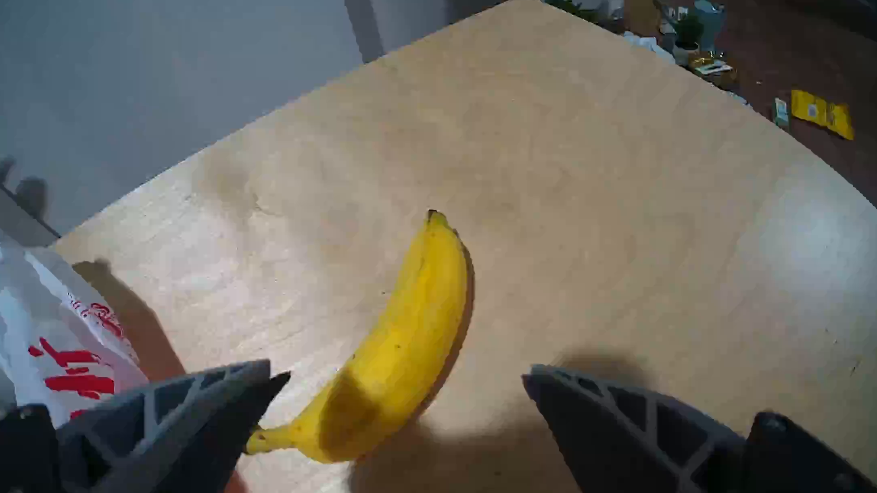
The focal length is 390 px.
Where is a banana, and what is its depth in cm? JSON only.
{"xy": [373, 395], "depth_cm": 15.4}
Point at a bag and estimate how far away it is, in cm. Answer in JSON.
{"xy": [11, 331], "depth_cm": 14.9}
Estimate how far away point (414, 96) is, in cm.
31.1
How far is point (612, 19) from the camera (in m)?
1.677
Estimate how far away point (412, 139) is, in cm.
28.3
